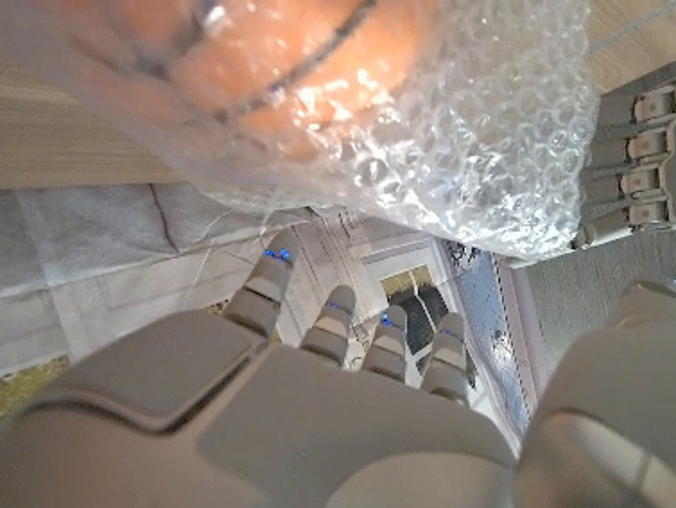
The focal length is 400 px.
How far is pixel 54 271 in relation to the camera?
414mm

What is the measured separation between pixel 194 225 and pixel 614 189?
1.395 ft

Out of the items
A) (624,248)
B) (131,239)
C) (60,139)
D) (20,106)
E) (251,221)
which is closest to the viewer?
(20,106)

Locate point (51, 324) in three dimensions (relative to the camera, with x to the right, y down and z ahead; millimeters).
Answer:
(-254, 60, 403)

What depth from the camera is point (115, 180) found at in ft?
1.458

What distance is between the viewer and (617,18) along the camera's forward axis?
1.164 feet

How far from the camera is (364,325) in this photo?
1.835 ft

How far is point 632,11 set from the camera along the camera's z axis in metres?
0.347

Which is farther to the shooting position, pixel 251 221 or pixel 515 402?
pixel 515 402

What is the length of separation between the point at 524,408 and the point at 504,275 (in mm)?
283

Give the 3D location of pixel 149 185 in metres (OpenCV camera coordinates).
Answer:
(-0.201, -0.067, 0.483)

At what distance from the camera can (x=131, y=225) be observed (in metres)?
0.459

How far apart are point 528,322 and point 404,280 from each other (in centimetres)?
46.4

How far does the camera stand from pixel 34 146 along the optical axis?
0.348m

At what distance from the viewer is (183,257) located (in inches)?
18.70

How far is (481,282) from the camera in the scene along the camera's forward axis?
0.826 m

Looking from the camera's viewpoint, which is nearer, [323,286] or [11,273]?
[11,273]

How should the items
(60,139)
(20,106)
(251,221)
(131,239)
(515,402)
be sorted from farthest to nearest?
(515,402)
(251,221)
(131,239)
(60,139)
(20,106)

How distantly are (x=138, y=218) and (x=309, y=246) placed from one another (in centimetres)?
19.8

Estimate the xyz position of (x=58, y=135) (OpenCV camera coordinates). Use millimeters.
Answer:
(-204, -80, 340)

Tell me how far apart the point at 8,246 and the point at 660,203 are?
0.520 m

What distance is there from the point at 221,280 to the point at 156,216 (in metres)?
0.092

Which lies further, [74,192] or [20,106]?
[74,192]
